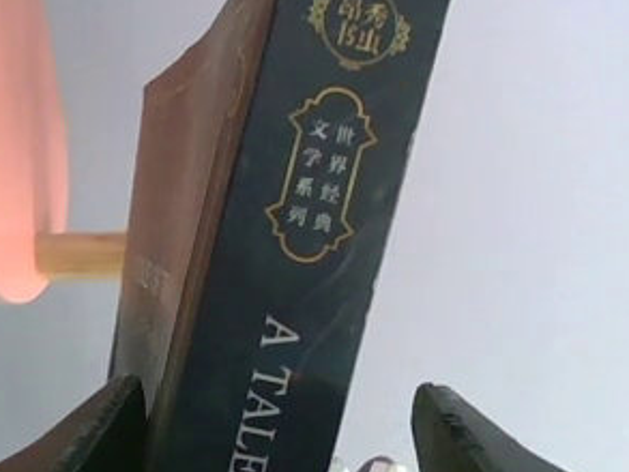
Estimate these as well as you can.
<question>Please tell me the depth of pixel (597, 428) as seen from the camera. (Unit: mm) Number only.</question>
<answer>751</answer>
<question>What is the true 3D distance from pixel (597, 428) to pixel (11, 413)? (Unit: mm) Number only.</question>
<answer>538</answer>
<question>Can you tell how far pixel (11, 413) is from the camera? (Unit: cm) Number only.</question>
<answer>76.1</answer>
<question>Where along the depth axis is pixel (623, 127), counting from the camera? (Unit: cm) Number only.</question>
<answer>73.4</answer>
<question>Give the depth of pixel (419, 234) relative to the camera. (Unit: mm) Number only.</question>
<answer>743</answer>
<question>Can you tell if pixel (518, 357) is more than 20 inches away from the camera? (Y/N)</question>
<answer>Y</answer>
